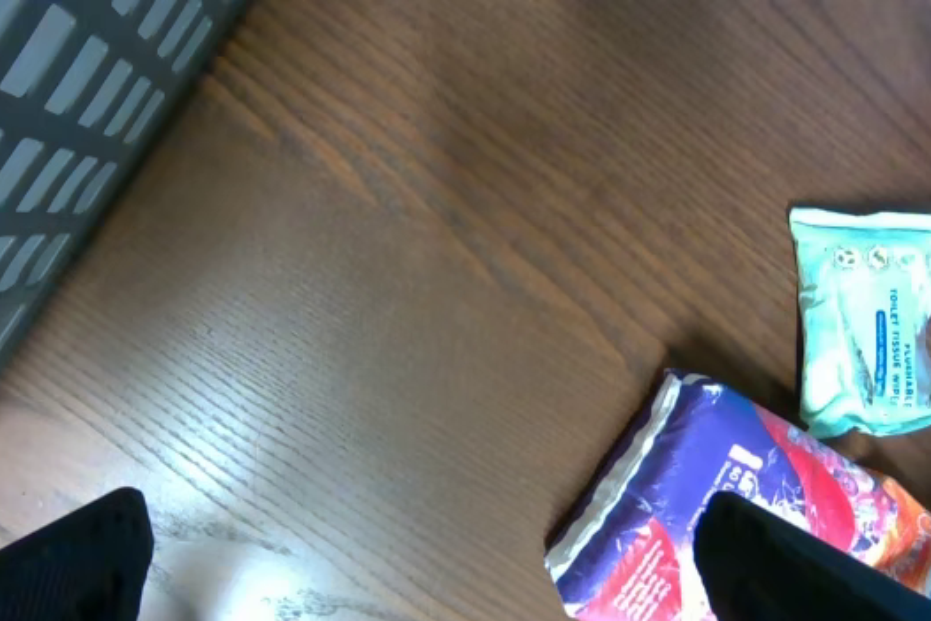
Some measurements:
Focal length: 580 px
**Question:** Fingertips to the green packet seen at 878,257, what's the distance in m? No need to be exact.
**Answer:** 0.33 m

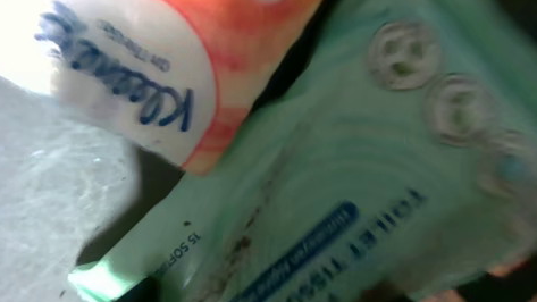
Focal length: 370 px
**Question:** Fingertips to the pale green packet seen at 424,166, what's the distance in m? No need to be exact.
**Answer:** 0.05 m

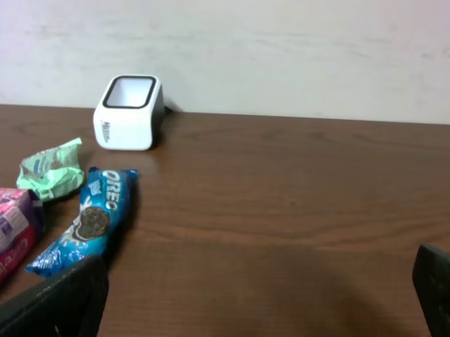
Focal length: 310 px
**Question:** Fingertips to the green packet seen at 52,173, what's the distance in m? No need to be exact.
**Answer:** 0.35 m

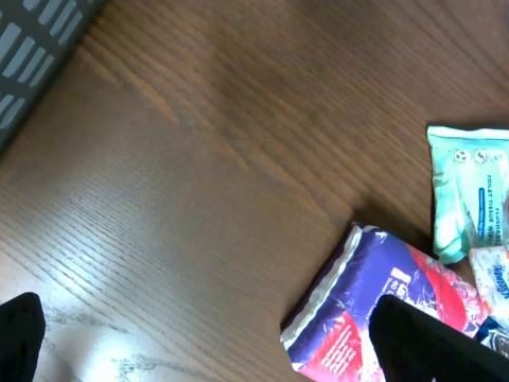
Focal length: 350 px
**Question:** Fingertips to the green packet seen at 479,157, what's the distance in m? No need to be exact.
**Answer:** 0.31 m

